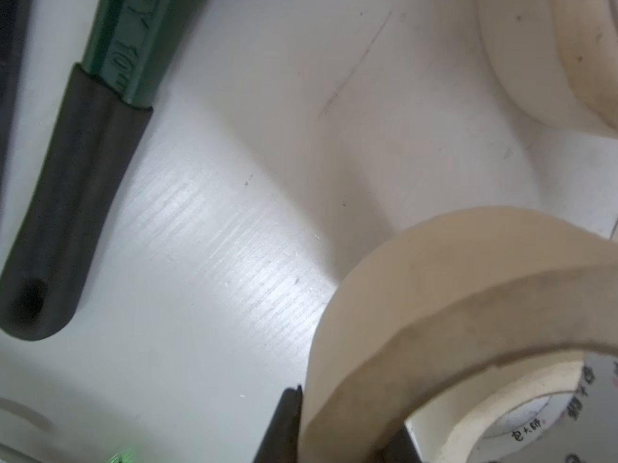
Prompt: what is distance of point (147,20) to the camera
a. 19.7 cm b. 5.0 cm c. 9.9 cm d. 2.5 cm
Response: c

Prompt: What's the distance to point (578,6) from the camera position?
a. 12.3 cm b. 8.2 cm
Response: b

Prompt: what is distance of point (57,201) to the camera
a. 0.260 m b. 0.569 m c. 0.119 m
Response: c

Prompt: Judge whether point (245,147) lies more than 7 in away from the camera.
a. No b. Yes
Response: a

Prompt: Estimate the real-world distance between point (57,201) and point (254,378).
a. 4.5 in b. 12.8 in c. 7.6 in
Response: a

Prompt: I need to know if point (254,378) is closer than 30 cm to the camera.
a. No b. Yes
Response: b

